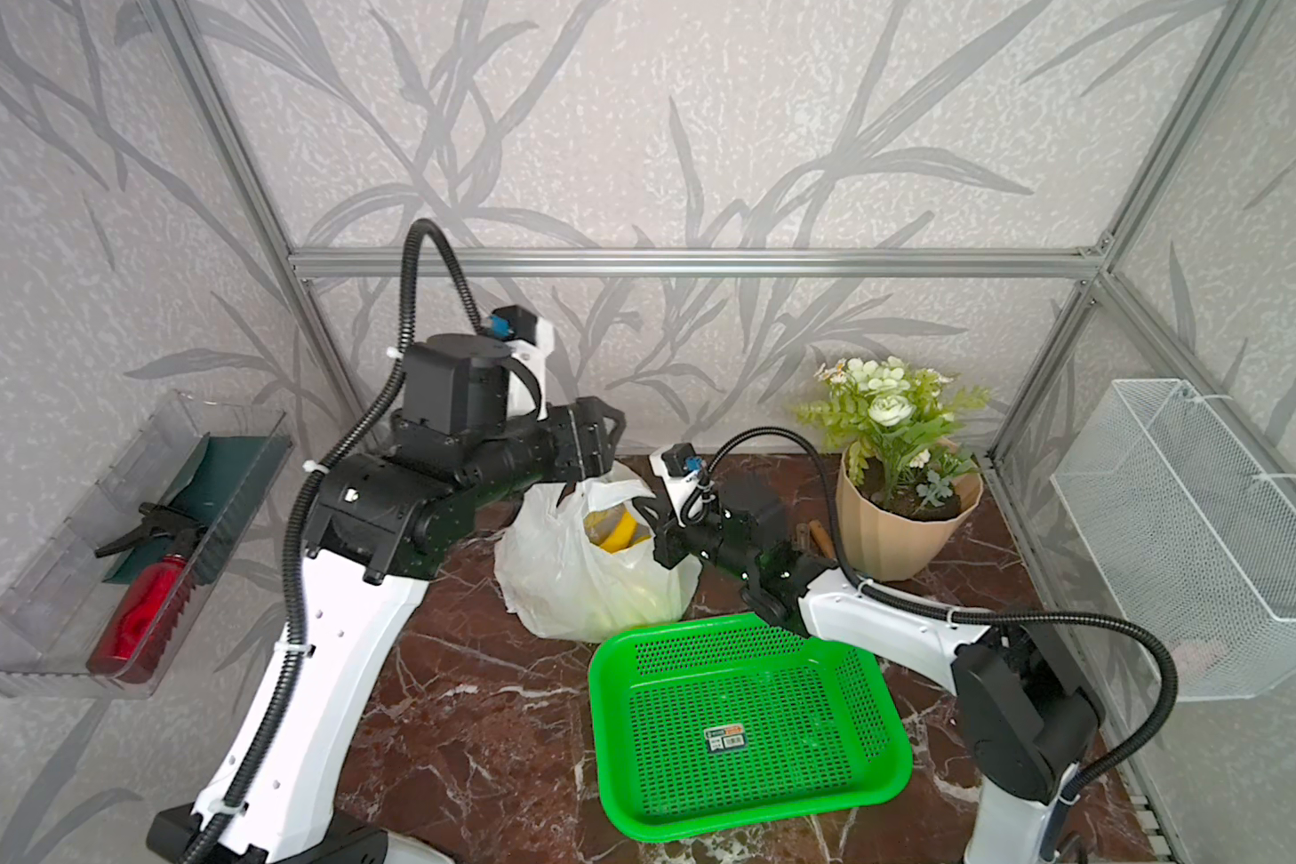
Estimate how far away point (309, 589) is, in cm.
39.9
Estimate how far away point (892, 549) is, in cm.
97.1
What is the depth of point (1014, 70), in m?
0.795
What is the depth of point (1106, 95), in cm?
81.3
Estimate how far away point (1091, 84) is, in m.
0.807
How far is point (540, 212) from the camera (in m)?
0.925
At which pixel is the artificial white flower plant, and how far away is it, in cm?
(892, 420), 85.7 cm
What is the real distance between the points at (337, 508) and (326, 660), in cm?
9.2
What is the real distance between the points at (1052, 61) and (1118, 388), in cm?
40.1
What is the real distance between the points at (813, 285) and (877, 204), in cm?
14.4
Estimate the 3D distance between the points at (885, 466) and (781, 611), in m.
0.383
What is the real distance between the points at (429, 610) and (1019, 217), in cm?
104.5
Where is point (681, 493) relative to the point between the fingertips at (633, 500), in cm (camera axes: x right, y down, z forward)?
5.9, -0.7, -9.5
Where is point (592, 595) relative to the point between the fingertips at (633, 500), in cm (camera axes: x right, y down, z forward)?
-5.6, 12.6, 2.9
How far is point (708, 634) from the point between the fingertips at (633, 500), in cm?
21.2
